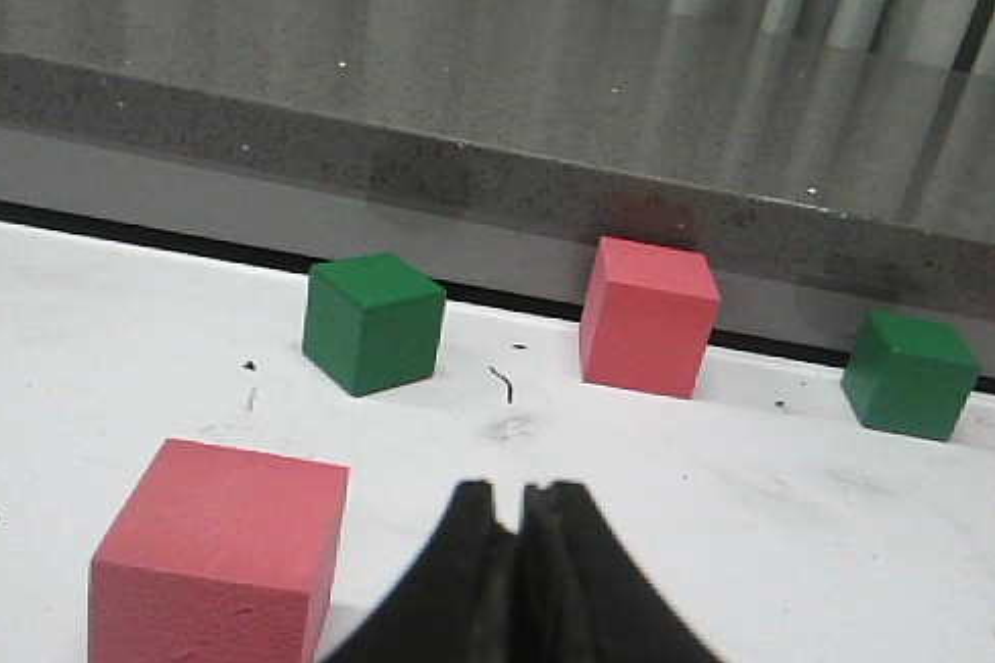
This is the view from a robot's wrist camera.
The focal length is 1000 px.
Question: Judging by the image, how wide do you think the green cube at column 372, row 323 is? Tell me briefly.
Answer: Around 66 millimetres, I'd say.

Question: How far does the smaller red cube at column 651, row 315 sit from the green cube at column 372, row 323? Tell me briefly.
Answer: Roughly 143 millimetres.

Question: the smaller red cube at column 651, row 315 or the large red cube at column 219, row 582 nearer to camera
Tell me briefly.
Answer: Looks like the large red cube.

